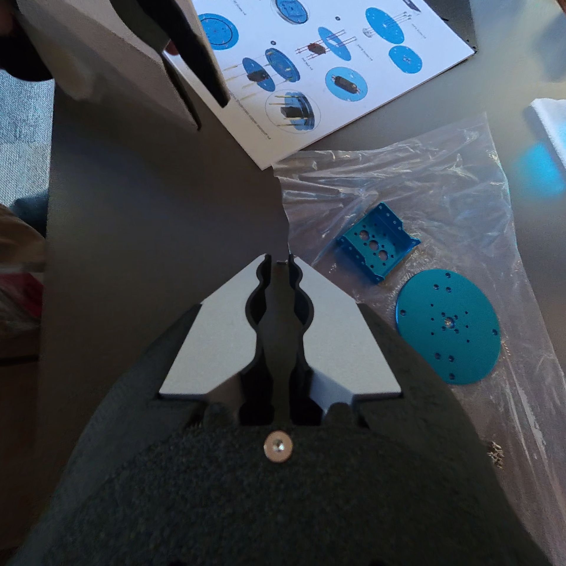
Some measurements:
The camera depth at the blue perforated U-shaped metal bracket at x=376, y=242 is 6.9 inches.
The distance from the camera to the blue round drilled metal plate at x=447, y=327 comes out to 6.6 inches.
Depth comparison of the grey table at x=153, y=199 and the spot at pixel x=427, y=164: the farther is the spot at pixel x=427, y=164.
